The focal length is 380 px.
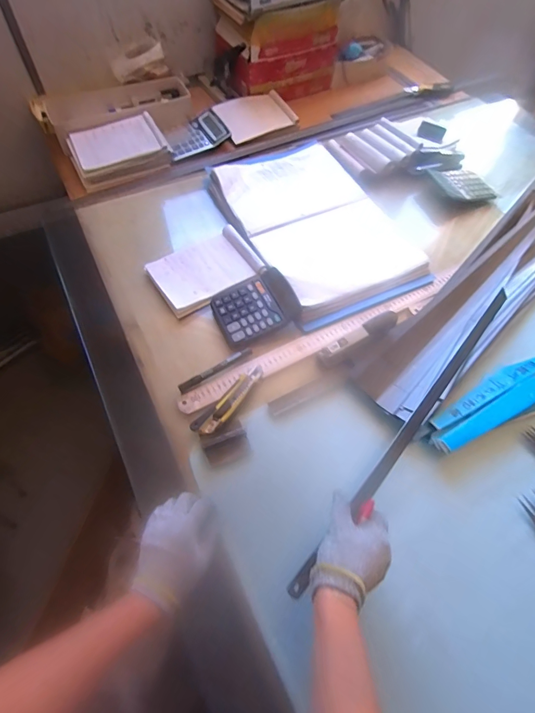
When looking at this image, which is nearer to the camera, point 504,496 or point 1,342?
point 504,496

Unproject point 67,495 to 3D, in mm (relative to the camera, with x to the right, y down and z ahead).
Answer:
(-779, 540, 1494)

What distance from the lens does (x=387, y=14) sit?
1.420m

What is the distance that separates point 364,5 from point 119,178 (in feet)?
3.654

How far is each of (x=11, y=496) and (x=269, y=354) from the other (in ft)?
4.336

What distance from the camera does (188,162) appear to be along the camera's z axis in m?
0.973

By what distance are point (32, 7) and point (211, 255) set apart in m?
0.824

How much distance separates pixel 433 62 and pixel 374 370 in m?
1.718

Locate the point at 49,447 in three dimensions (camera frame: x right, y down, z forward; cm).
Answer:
(-85.2, 35.7, 150.2)

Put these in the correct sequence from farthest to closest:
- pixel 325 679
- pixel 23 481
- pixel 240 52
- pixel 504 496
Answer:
pixel 23 481, pixel 240 52, pixel 504 496, pixel 325 679

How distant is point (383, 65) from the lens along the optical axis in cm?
127.5

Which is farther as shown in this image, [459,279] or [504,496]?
[459,279]

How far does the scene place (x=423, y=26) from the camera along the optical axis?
1.520 meters

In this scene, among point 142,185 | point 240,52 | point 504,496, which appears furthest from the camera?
point 240,52

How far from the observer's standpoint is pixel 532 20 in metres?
1.621

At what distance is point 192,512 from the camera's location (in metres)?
0.509

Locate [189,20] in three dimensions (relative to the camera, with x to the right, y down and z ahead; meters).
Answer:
(-0.229, -0.989, 1.130)

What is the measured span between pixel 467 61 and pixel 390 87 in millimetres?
762

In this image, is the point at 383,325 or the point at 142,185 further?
the point at 142,185

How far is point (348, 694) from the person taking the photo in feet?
1.110

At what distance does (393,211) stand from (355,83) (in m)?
0.641

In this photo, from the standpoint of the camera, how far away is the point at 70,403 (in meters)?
1.546

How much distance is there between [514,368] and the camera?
0.690 metres
